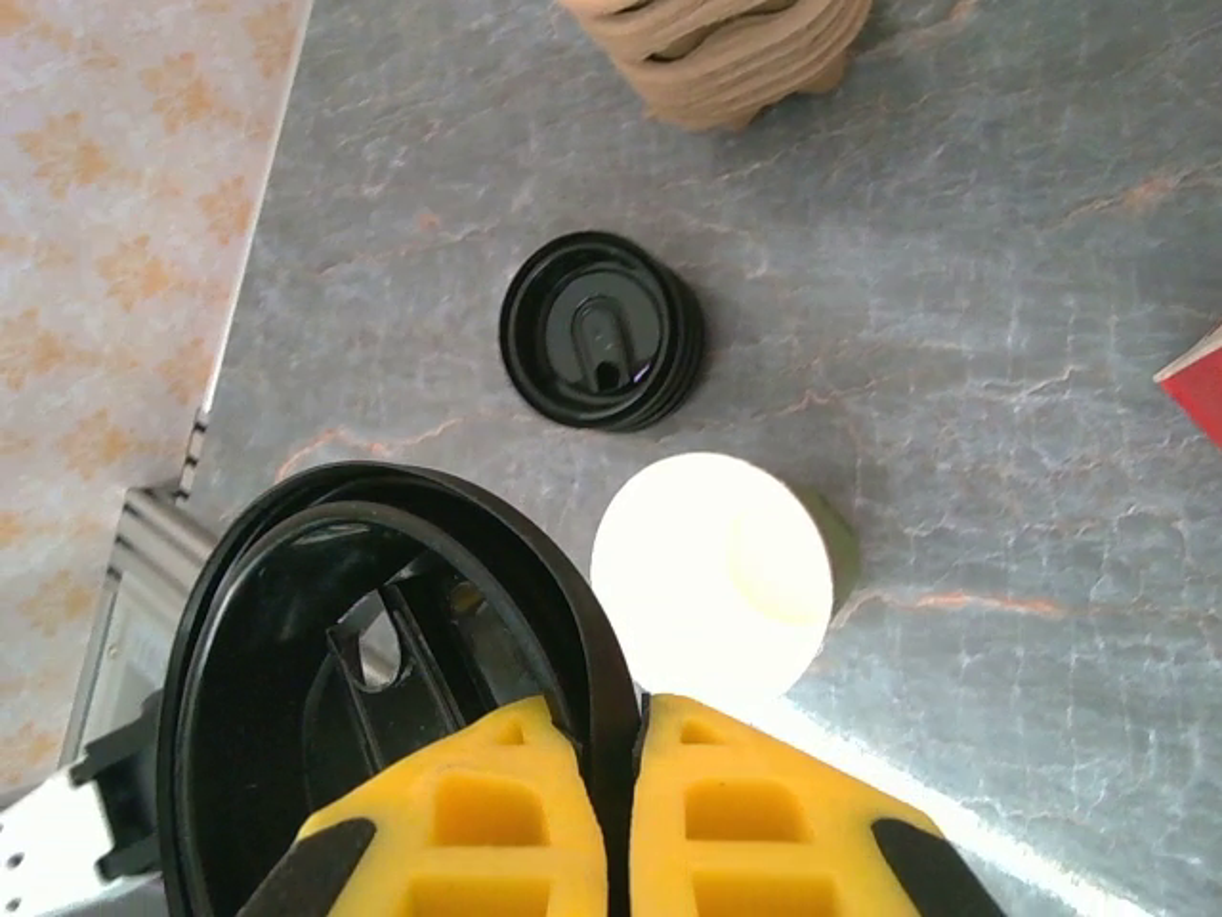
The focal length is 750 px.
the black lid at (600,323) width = 9.7 cm
